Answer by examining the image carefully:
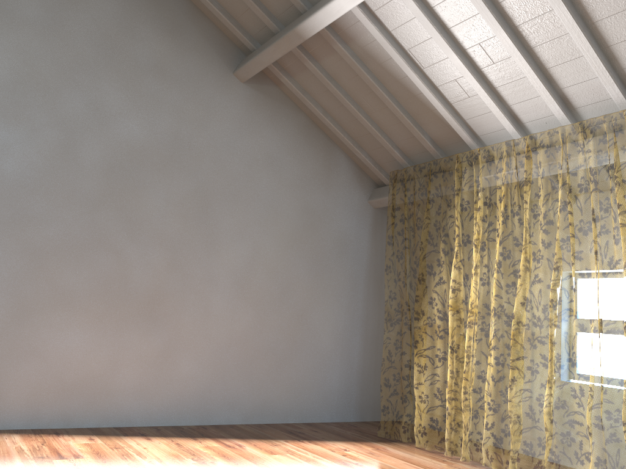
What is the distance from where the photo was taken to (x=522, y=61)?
3820mm

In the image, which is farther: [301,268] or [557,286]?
[557,286]

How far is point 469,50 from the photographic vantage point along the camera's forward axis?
13.3 feet

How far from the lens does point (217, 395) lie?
190 inches

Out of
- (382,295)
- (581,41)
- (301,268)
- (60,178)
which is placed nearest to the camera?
(581,41)

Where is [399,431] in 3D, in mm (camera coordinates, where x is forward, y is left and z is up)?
(14188, -2264, -5160)

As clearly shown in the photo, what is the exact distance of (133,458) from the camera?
344 centimetres

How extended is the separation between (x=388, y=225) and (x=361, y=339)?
10403mm

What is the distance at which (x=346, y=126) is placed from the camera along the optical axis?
5.51 m

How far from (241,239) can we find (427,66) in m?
2.24

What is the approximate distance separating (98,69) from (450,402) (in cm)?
2023

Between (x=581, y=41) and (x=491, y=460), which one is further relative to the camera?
(x=491, y=460)

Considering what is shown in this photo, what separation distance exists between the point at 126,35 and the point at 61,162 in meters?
1.26

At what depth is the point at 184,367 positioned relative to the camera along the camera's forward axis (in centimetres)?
468

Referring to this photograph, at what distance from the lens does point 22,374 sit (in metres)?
3.98

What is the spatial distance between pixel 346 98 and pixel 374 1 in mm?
1120

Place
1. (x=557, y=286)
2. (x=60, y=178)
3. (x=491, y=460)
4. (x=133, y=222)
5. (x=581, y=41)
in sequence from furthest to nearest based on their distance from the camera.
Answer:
(x=557, y=286)
(x=491, y=460)
(x=133, y=222)
(x=60, y=178)
(x=581, y=41)

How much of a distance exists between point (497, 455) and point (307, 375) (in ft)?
29.1

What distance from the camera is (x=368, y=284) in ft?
19.5

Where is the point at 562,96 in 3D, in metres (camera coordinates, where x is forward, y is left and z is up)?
(4.00, -1.84, 1.02)

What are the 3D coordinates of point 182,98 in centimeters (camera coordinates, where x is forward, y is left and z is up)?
(488, 118, 123)

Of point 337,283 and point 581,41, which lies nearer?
point 581,41

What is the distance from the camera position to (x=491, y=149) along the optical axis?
1375cm
